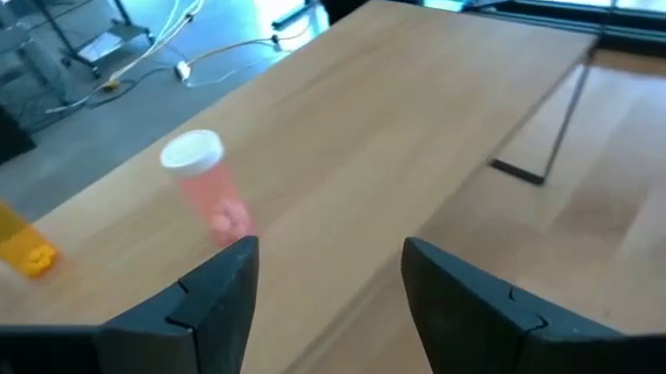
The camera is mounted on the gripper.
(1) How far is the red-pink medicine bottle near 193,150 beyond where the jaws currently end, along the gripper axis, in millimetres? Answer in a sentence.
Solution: The approach-axis offset between the TCP and the red-pink medicine bottle near 193,150 is 71 mm.
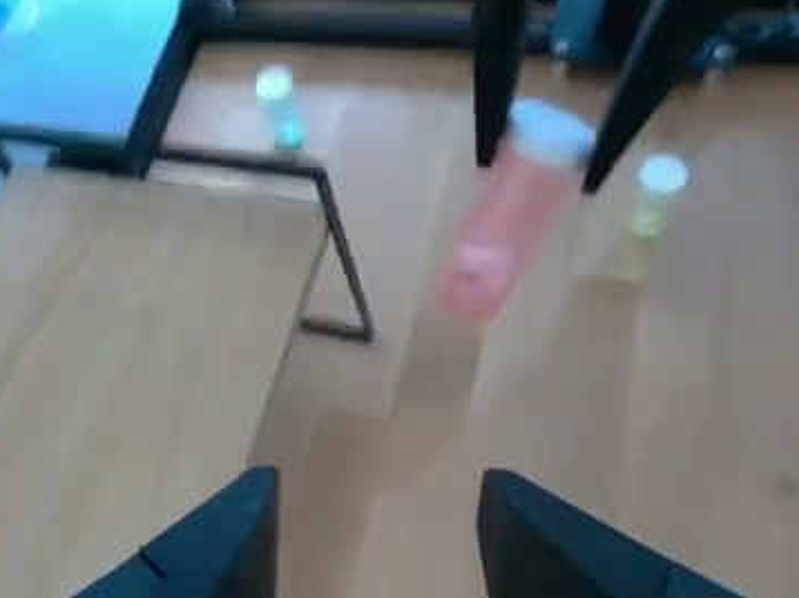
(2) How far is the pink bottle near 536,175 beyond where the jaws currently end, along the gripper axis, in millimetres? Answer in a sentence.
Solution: The approach-axis offset between the TCP and the pink bottle near 536,175 is 117 mm.
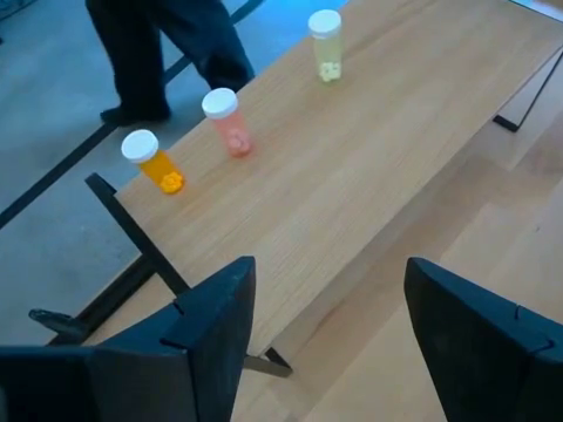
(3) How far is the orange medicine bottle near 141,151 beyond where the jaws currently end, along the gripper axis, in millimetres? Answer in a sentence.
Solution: The approach-axis offset between the TCP and the orange medicine bottle near 141,151 is 183 mm.
